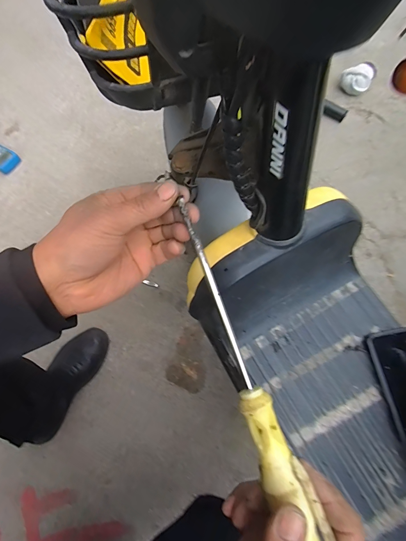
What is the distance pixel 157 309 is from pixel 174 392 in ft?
0.660

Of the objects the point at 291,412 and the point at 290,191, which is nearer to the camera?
the point at 290,191

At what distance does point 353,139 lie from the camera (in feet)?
2.958

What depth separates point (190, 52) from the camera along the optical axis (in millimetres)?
219

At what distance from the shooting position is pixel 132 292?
77.7 cm

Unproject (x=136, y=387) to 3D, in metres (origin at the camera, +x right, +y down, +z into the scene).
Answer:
(-0.158, 0.279, 0.703)

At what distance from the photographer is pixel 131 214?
8.71 inches

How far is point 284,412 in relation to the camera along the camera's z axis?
37.6cm

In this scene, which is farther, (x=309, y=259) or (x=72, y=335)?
(x=72, y=335)

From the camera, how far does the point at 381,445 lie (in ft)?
1.175

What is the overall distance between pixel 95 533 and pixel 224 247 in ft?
2.264

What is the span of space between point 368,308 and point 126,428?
575 millimetres

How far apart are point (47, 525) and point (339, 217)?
810 millimetres

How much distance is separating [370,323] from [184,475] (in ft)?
1.677

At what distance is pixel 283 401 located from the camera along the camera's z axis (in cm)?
38.0

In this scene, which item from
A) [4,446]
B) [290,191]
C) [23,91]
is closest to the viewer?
[290,191]

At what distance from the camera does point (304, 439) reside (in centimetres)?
36.4

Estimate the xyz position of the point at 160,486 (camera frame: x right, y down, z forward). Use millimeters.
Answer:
(-91, 464, 636)

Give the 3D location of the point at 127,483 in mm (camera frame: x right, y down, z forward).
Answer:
(-163, 460, 640)

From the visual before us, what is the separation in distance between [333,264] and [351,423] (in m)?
0.203

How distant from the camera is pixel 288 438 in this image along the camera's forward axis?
0.370 meters

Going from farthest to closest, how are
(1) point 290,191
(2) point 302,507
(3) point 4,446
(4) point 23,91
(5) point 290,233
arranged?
(4) point 23,91 > (3) point 4,446 > (5) point 290,233 > (1) point 290,191 > (2) point 302,507

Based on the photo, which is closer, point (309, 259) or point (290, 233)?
point (290, 233)
